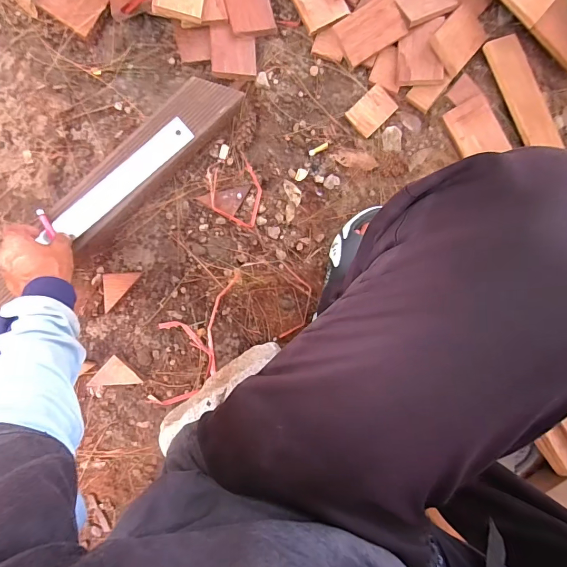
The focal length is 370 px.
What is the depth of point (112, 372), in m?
0.554
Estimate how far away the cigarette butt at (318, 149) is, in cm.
57.4
